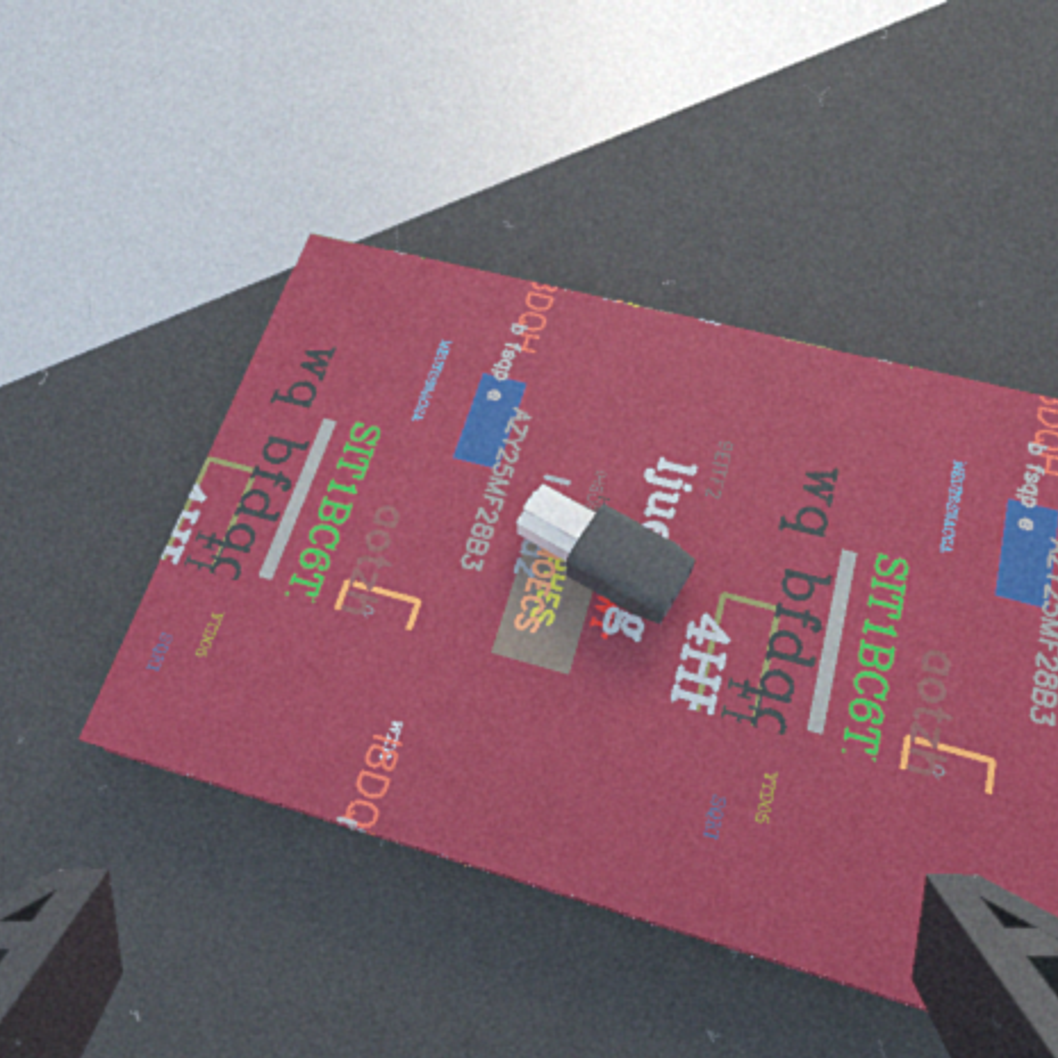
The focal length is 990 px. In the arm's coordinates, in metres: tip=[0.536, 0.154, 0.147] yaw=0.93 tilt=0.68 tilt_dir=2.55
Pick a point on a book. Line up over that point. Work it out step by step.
Book: at (594, 731)
Where the gripper would land, going straight down: (538, 935)
Error right in the picture ≈ 0.013 m
Error up in the picture ≈ 0.042 m
Picture right, in the arm's axes = (cos(yaw), sin(yaw)) = (cos(0.93), sin(0.93)) = (0.598, 0.802)
Picture up, in the arm's axes = (-sin(yaw), cos(yaw)) = (-0.802, 0.598)
Move = error right · picture right + error up · picture up = 0.013 · (0.598, 0.802) + 0.042 · (-0.802, 0.598) = (-0.026, 0.036) m
Goal = tip + move = (0.536, 0.154) + (-0.026, 0.036) = (0.510, 0.190) m
Length of the move = √((-0.026)² + 0.036²) = 0.044 m
Lined up before the move (within 0.02 m)? 0.044 ≥ 0.02, so no
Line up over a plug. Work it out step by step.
Plug: at (608, 554)
Where the gripper would land, going straight down: (538, 935)
Error right in the picture ≈ 0.017 m
Error up in the picture ≈ 0.080 m
Picture right, in the arm's axes = (cos(yaw), sin(yaw)) = (cos(0.93), sin(0.93)) = (0.598, 0.802)
Picture up, in the arm's axes = (-sin(yaw), cos(yaw)) = (-0.802, 0.598)
Move = error right · picture right + error up · picture up = 0.017 · (0.598, 0.802) + 0.080 · (-0.802, 0.598) = (-0.054, 0.061) m
Goal = tip + move = (0.536, 0.154) + (-0.054, 0.061) = (0.482, 0.215) m
Length of the move = √((-0.054)² + 0.061²) = 0.081 m
Lined up before the move (within 0.02 m)? 0.081 ≥ 0.02, so no
